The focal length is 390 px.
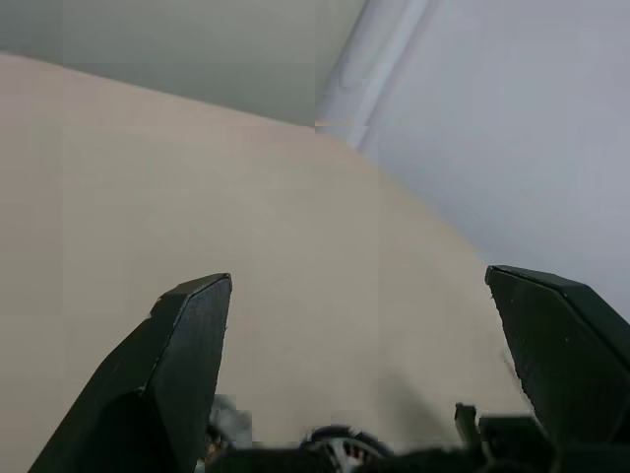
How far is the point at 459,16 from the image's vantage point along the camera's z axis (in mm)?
943

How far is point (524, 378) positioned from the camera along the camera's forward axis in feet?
0.28

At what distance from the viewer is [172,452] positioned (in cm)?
6.4

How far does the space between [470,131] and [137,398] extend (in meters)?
1.01

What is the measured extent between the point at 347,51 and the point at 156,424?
1210mm

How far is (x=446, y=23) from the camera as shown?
0.96m

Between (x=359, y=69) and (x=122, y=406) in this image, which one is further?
(x=359, y=69)

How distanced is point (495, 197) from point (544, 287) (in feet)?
3.03

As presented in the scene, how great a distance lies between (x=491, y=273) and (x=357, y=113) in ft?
3.57

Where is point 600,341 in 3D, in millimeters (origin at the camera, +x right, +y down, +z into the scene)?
(47, 17, 64)

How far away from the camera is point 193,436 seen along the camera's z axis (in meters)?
0.07

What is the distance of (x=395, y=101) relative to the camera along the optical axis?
3.485ft

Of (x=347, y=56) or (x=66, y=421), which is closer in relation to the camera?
(x=66, y=421)

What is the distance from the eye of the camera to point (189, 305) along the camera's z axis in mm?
76

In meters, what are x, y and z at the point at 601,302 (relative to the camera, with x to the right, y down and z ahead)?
(0.053, 0.012, 0.071)

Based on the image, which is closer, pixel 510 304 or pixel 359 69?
pixel 510 304

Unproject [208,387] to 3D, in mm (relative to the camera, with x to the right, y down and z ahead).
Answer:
(-23, 31, 82)

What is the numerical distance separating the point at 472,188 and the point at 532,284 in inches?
36.92

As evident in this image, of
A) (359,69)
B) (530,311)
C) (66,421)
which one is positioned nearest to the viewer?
(66,421)

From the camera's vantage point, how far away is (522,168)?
2.829 feet

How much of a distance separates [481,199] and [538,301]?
0.93 meters

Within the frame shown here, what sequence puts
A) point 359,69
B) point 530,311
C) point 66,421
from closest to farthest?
point 66,421
point 530,311
point 359,69

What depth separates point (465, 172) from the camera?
0.96m
